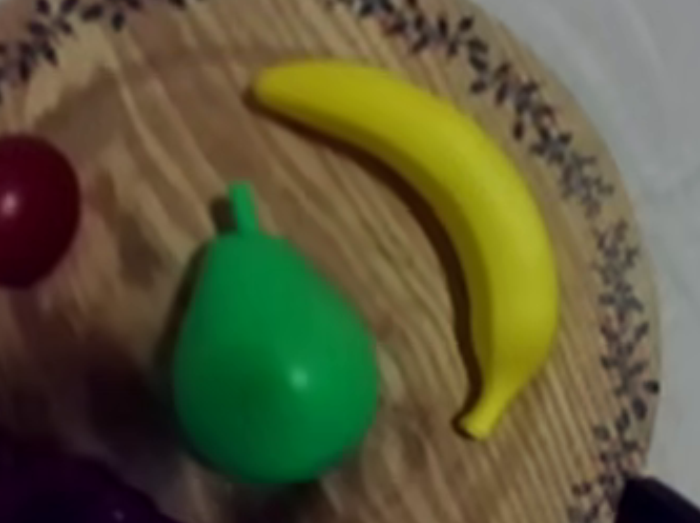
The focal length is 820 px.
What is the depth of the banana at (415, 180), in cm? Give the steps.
True size ≈ 13.3 cm
Endpoints: (342, 61), (535, 374)
Apparent size = sqrt((535 - 342)^2 + (374 - 61)^2) = 368 px
Distance from the camera = focal length * true size / apparent size = 820 * 13.3 / 368 = 29.6 cm
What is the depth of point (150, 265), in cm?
29.2
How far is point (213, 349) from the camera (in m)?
0.24
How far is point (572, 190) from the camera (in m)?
0.32
